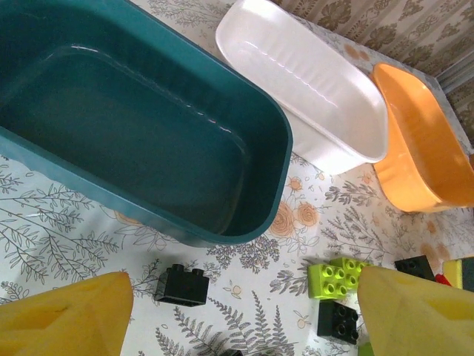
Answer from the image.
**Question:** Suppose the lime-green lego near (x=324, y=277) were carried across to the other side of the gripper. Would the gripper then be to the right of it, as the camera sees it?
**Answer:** Yes

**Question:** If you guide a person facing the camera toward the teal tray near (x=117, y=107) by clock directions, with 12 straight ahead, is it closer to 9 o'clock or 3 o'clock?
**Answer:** 3 o'clock

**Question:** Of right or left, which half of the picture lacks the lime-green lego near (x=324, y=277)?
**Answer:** Left

